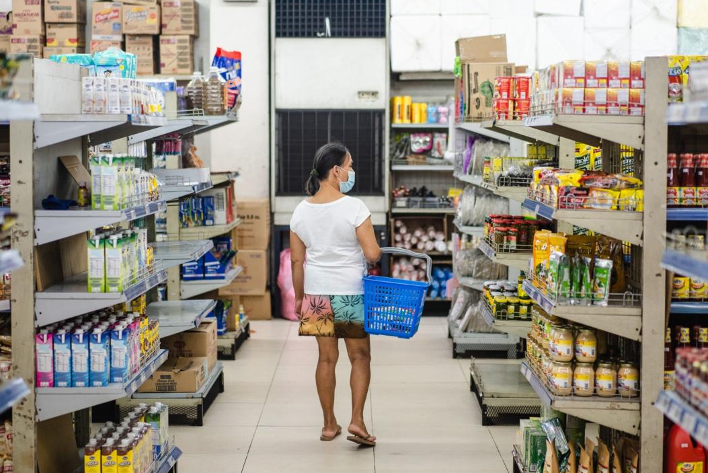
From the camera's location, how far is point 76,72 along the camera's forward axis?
13.7ft

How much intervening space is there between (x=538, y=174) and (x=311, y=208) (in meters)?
1.19

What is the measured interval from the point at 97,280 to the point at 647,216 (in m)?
2.27

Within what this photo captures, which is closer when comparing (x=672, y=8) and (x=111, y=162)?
(x=111, y=162)

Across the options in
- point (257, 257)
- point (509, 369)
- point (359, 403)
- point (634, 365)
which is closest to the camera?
point (634, 365)

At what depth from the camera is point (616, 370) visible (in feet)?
12.2

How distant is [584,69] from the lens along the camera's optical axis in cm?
372

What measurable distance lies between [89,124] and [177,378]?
2.07m

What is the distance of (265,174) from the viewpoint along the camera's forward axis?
29.9 ft

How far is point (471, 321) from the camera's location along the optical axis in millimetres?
7007

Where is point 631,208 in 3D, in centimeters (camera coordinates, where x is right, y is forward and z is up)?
(112, 360, 11)

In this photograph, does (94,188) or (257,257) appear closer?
(94,188)

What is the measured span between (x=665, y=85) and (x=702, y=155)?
35cm

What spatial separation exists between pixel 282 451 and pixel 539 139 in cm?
232

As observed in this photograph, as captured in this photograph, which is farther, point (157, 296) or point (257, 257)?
point (257, 257)

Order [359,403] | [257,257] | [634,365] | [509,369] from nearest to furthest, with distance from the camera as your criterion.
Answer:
[634,365], [359,403], [509,369], [257,257]

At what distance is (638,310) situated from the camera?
3640mm

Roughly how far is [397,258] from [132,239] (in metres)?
5.34

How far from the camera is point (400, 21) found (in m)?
8.72

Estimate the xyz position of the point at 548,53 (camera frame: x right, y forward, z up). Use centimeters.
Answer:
(192, 873, 181)

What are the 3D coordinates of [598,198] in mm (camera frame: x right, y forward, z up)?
(998, 3619, 154)

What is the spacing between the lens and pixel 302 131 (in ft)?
29.3

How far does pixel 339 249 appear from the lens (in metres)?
4.67
